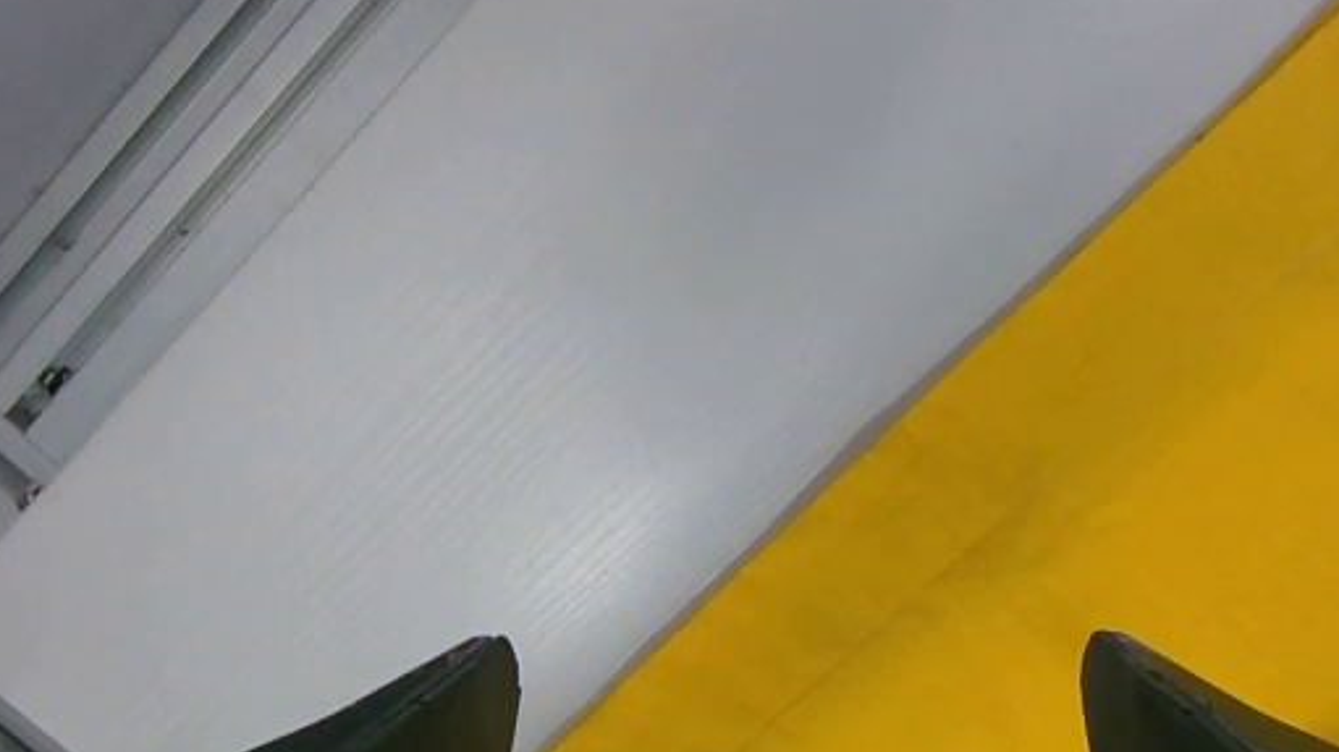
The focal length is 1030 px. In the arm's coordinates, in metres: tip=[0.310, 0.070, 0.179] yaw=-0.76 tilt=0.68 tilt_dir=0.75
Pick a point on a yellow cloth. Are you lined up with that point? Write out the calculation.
Yellow cloth: pixel (1290, 441)
Where the gripper would land if lowered straight down: (778, 488)
Gap right in the picture ≈ 0.153 m
Gap up in the picture ≈ 0.013 m
Picture right, in the arm's axes = (cos(yaw), sin(yaw)) = (cos(-0.76), sin(-0.76)) = (0.725, -0.689)
Picture up, in the arm's axes = (-sin(yaw), cos(yaw)) = (0.689, 0.725)
Move = gap right × picture right + gap up × picture up = 0.153 × (0.725, -0.689) + 0.013 × (0.689, 0.725) = (0.120, -0.096) m
Target = tip + move = (0.310, 0.070) + (0.120, -0.096) = (0.430, -0.026) m
Distance to move = √(0.120² + (-0.096)²) = 0.154 m
Lined up (within 0.02 m)? 0.154 ≥ 0.02, so no
